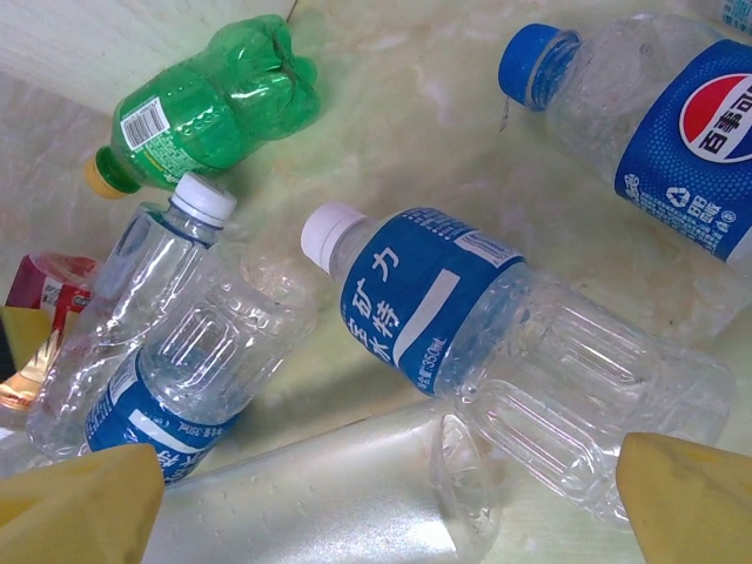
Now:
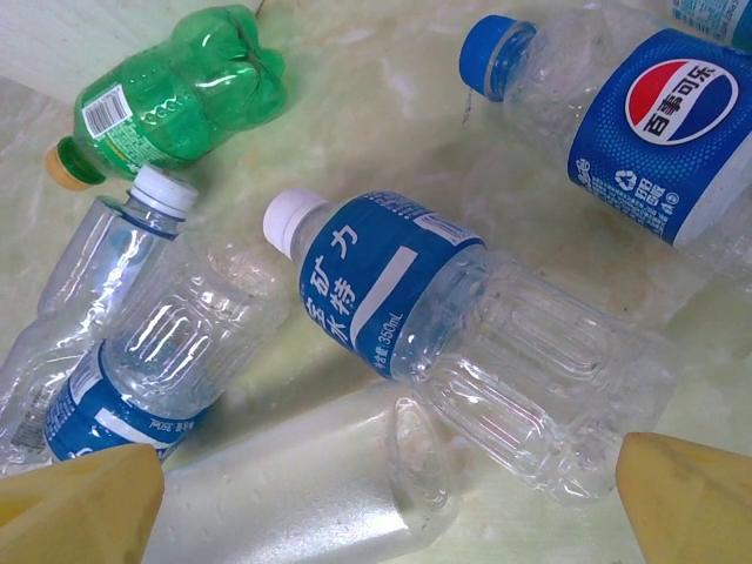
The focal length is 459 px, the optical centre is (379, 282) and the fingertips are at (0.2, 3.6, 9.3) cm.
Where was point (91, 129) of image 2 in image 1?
[129, 141]
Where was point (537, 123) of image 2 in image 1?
[583, 137]
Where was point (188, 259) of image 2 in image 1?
[219, 266]
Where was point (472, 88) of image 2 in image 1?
[512, 97]
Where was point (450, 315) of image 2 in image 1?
[494, 341]
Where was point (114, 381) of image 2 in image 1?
[148, 383]
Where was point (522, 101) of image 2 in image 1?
[567, 115]
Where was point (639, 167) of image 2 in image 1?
[693, 184]
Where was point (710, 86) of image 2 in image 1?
out of view
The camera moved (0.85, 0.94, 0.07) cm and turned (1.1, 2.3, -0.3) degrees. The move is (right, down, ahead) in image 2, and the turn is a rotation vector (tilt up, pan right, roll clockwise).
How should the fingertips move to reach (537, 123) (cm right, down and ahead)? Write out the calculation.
Same point in image 1: (583, 137)
Lens distortion: small
Without the rotation = (583, 137) rotated by (-1.1, -2.3, 0.3) degrees = (561, 150)
Shift in y = 150 - 123 = 27 px
Pixels from centre = 150 - 282 = -132 px
Depth = (focal length * move down - pixels from centre * move ahead) / shift = (459 * 0.94 - (-132) * 0.07) / 27 = (431.46 - (-9.24)) / 27 = 440.7 / 27 = 16.3 cm
Right of the camera = (x - centre x) * depth / focal length = (537 - 379) * 16.3 / 459 = 5.6 cm
Down from the camera = (y - centre y) * depth / focal length = (123 - 282) * 16.3 / 459 = -5.6 cm
Offset = (right, down, depth) - fingertips = (5.6, -5.6, 16.3) - (0.2, 3.6, 9.3) = (5.4, -9.2, 7.0) cm
Between the fingers? no
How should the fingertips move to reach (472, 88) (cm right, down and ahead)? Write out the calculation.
Same point in image 1: (512, 97)
Lens distortion: small
Without the rotation = (512, 97) rotated by (-1.1, -2.3, 0.3) degrees = (492, 110)
Shift in y = 110 - 88 = 22 px
Pixels from centre = 110 - 282 = -172 px
Depth = (focal length * move down - pixels from centre * move ahead) / shift = (459 * 0.94 - (-172) * 0.07) / 22 = (431.46 - (-12.04)) / 22 = 443.5 / 22 = 20.2 cm
Right of the camera = (x - centre x) * depth / focal length = (472 - 379) * 20.2 / 459 = 4.1 cm
Down from the camera = (y - centre y) * depth / focal length = (88 - 282) * 20.2 / 459 = -8.5 cm
Offset = (right, down, depth) - fingertips = (4.1, -8.5, 20.2) - (0.2, 3.6, 9.3) = (3.9, -12.1, 10.9) cm
Between the fingers? no
